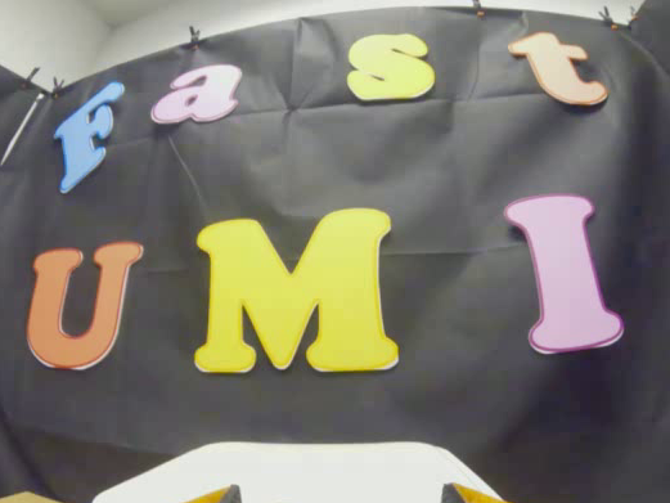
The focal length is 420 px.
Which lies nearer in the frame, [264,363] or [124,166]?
[264,363]

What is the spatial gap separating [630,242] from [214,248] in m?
0.769

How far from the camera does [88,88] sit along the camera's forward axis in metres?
0.999

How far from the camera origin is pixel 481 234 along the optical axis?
685mm

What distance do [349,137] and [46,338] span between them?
0.800 m

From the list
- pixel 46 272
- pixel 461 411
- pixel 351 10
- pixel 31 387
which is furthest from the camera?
pixel 351 10

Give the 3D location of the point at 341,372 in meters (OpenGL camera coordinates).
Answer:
(0.010, -0.225, -0.650)

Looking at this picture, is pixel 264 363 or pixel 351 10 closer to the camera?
pixel 264 363

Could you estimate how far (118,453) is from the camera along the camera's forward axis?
613 mm

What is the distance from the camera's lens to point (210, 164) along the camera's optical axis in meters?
0.808

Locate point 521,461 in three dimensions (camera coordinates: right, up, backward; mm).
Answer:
(308, -378, -537)

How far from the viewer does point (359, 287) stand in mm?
687

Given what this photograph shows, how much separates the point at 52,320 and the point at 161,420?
36.5 cm

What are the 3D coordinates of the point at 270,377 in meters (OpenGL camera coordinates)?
(-0.111, -0.241, -0.663)

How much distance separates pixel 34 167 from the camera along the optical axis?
0.907 metres

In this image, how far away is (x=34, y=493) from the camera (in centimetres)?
56.5

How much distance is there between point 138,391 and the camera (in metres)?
0.660

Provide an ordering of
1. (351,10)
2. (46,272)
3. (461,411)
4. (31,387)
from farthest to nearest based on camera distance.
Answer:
(351,10), (46,272), (31,387), (461,411)

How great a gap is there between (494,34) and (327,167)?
632 millimetres

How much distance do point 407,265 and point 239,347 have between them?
1.082 feet

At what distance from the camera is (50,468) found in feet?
1.949

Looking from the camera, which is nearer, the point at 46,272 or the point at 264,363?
the point at 264,363

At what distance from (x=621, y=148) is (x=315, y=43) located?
0.736 meters
